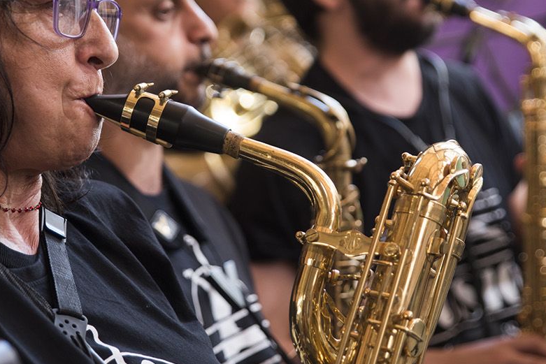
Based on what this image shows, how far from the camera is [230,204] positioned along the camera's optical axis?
9.16ft

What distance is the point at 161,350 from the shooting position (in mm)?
1713

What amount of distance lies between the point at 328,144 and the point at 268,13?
2405 millimetres

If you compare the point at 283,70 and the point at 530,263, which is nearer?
the point at 530,263

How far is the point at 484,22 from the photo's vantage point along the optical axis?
9.92 ft

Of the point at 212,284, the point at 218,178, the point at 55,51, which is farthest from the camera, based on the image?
the point at 218,178

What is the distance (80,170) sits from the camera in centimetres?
194

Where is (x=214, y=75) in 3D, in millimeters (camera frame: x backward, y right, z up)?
(-2504, -146, 271)

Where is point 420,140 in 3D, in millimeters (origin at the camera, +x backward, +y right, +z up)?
(-2850, 429, 120)

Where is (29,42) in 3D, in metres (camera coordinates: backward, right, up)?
(-1.62, -0.39, 0.23)

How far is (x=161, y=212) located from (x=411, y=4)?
118 centimetres

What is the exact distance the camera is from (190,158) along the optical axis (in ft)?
14.6

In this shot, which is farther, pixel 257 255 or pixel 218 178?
pixel 218 178

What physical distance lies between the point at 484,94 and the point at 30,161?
1.82 metres

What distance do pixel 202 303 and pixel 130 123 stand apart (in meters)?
0.58

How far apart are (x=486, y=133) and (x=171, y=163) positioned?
1.73m

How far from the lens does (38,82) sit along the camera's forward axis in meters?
1.63

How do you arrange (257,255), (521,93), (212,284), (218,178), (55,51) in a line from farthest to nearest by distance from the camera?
(218,178) → (521,93) → (257,255) → (212,284) → (55,51)

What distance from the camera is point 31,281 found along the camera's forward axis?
1.61 meters

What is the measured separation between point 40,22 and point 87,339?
0.52 m

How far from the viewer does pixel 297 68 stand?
4631mm

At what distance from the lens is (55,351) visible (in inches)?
59.7

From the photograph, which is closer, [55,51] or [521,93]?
[55,51]
